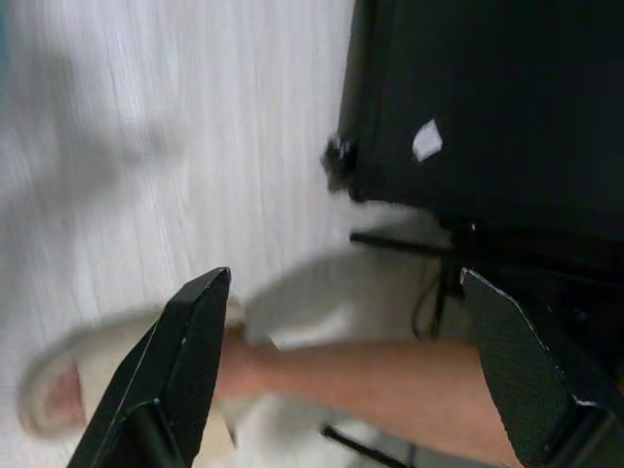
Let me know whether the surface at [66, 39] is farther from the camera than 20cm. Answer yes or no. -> Yes
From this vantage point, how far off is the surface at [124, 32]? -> Approx. 42.8cm
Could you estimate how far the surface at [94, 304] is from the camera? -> Approx. 46.7cm
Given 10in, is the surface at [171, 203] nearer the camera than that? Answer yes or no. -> No
